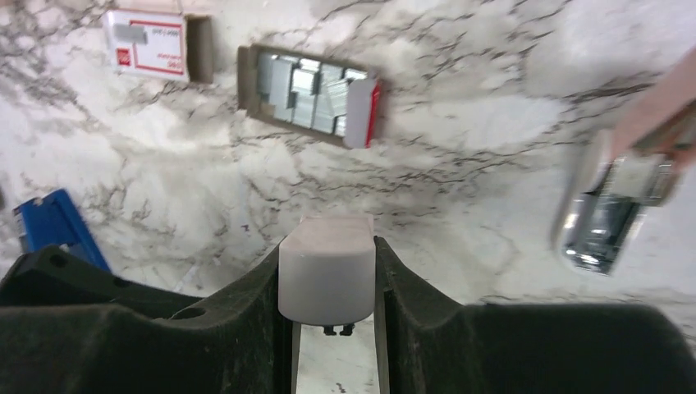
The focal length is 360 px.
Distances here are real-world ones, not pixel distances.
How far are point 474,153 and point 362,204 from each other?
68mm

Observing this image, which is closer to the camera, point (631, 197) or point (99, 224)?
point (631, 197)

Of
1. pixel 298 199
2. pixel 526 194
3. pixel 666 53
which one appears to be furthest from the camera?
pixel 298 199

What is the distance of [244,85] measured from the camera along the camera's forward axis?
0.622 ft

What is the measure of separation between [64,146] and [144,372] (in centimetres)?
35.2

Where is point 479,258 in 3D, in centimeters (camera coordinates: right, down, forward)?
(6.9, 3.2, 18.8)

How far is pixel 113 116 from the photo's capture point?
0.265 metres

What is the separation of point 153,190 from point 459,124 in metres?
0.231

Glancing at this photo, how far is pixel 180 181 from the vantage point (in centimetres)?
25.9

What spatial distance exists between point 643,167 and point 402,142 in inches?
3.93

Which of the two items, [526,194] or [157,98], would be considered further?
[157,98]

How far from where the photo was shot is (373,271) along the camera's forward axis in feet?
0.337

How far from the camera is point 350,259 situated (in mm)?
99

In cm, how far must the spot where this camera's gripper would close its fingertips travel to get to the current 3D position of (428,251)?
7.0

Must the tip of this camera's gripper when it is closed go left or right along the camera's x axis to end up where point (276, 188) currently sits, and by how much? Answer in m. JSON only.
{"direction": "left", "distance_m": 0.042}

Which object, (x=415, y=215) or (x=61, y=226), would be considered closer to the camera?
(x=415, y=215)

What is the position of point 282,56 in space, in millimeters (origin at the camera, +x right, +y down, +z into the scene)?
(-36, -76, 188)

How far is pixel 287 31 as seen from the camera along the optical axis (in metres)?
0.191

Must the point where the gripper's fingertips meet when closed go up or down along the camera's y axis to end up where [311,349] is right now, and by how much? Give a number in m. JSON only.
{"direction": "down", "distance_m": 0.092}

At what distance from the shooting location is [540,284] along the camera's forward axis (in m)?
0.180

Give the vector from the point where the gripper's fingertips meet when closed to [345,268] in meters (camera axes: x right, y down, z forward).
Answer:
(0.004, 0.000, -0.050)

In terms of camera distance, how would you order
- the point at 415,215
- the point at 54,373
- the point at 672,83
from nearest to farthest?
the point at 54,373 < the point at 672,83 < the point at 415,215

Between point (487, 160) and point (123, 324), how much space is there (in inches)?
6.54

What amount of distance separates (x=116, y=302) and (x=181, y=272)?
9.8 centimetres

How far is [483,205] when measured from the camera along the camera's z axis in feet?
0.587

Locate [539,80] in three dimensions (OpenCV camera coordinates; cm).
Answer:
(8.2, -5.1, 15.2)

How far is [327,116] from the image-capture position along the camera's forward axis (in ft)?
0.618
